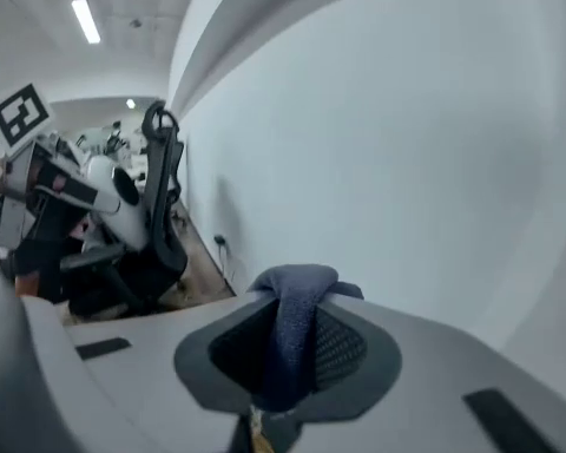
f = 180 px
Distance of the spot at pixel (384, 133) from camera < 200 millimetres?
No.
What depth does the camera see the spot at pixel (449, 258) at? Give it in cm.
22.2
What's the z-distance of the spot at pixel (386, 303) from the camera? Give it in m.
0.333
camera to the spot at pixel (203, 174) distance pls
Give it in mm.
1305
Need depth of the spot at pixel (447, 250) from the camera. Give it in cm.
22.3
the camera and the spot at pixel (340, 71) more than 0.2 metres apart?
Yes.
